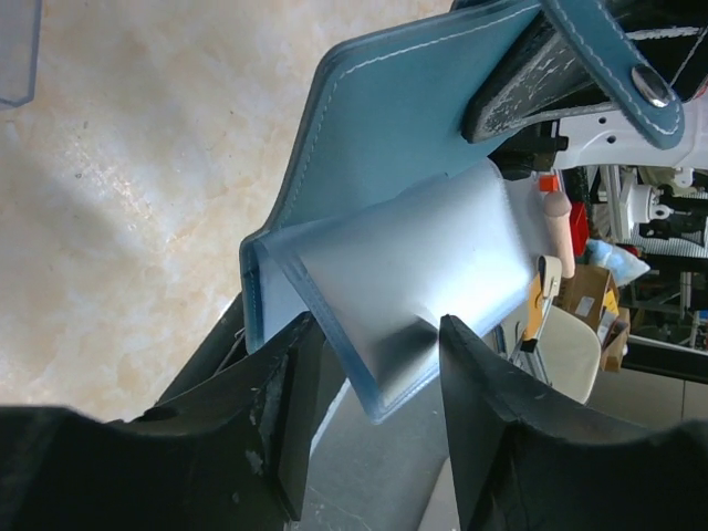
Q1. What's the depth to pixel (x=95, y=164)?
A1. 27.8 cm

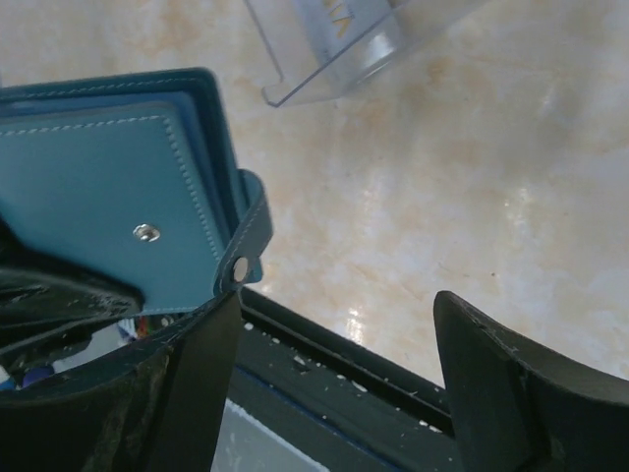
Q2. What's the depth to pixel (x=251, y=309)?
A2. 41.2 cm

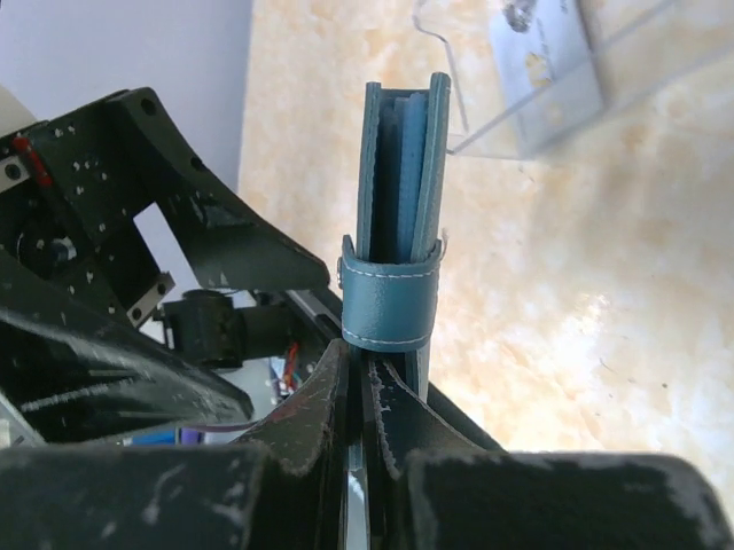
Q3. What's the depth to pixel (x=396, y=264)?
A3. 11.9 cm

